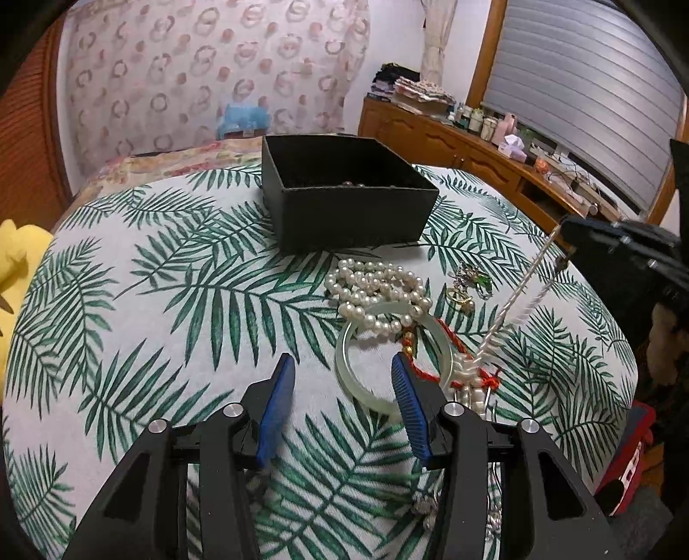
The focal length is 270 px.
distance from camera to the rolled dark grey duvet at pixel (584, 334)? This image doesn't seem to have a rolled dark grey duvet in it.
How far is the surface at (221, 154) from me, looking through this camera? 1002mm
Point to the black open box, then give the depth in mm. (345, 215), 184mm
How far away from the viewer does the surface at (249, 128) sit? 1539mm
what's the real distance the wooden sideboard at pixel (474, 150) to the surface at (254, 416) 1523mm
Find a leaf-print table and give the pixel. (151, 280)
